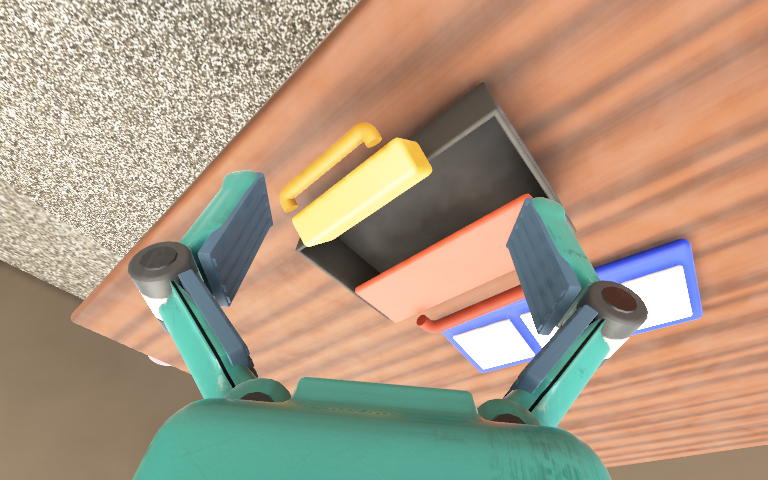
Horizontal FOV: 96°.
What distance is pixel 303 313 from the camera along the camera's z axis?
0.463 meters

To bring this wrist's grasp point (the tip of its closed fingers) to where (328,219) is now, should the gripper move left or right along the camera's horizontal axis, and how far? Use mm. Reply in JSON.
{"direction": "left", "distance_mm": 40}

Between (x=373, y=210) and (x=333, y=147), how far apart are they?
0.176 feet

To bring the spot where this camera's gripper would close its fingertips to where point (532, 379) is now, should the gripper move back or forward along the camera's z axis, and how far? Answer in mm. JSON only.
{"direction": "back", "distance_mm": 60}

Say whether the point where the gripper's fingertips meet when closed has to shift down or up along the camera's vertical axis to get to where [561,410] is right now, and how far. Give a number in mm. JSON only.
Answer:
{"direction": "down", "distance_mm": 51}

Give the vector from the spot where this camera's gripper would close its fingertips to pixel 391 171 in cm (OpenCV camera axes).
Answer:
(0.1, -2.8, 6.8)

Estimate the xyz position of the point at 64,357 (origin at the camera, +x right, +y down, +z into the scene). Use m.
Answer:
(-1.504, 0.553, 1.625)

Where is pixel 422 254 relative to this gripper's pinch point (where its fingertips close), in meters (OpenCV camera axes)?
(0.029, 0.024, 0.153)

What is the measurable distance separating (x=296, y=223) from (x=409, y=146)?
96 mm

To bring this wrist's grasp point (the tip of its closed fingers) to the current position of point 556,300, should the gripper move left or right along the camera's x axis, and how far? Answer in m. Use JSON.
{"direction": "right", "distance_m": 0.047}

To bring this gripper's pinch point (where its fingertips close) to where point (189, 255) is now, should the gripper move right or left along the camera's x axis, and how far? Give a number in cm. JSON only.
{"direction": "left", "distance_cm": 5.6}

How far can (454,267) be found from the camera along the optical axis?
29.5cm

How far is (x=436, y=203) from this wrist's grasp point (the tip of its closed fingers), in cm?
19.8

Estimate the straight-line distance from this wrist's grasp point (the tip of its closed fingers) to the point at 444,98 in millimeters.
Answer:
168

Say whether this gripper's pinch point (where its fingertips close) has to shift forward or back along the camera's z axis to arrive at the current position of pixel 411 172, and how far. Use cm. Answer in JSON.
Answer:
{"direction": "forward", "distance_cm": 6.4}

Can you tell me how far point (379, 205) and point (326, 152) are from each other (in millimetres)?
50

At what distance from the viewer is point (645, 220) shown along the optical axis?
33.1cm

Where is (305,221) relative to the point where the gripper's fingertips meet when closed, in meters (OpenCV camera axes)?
(-0.058, -0.001, 0.103)

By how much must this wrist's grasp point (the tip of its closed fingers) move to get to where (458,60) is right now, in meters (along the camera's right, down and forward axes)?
(0.050, -0.117, 0.112)

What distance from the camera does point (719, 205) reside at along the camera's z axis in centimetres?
31.5
